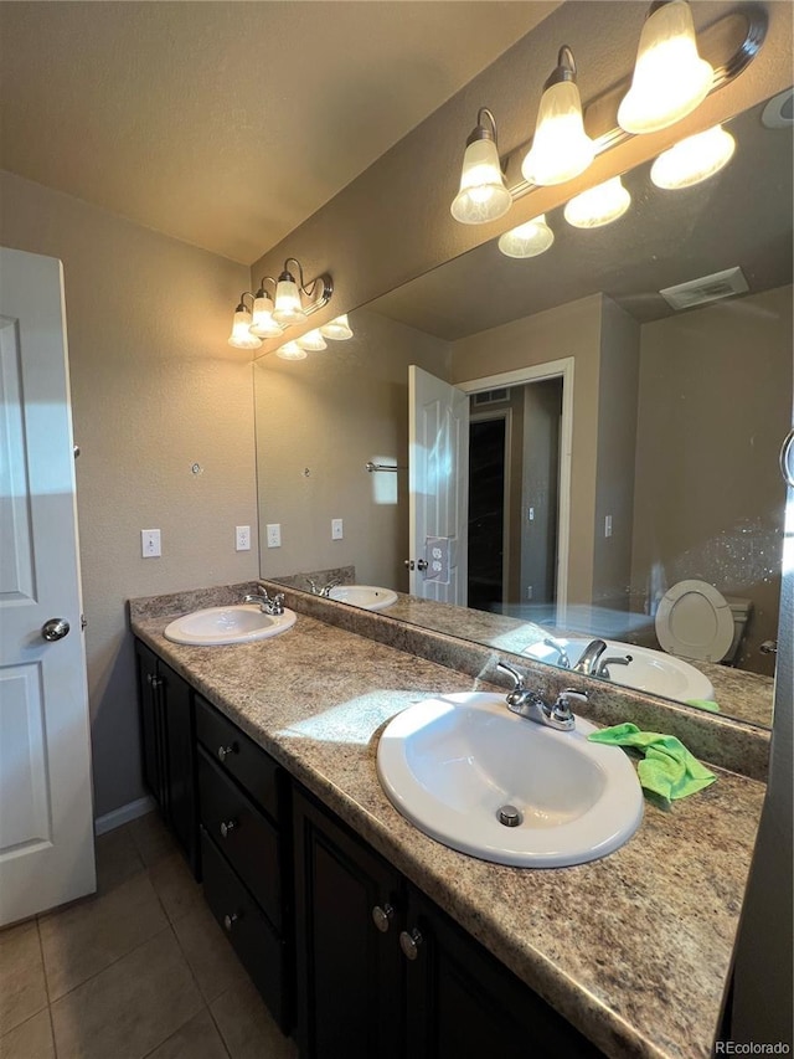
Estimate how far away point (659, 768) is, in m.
0.801
